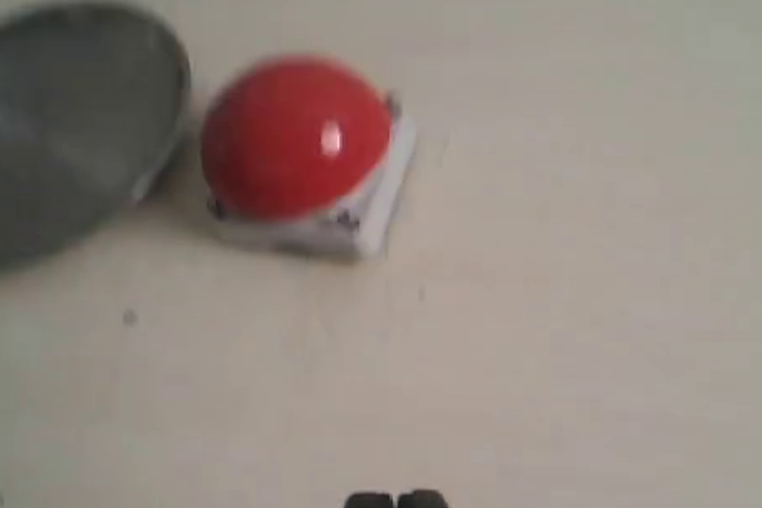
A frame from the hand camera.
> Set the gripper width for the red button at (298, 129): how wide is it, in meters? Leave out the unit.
0.082
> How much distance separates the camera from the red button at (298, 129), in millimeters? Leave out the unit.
352
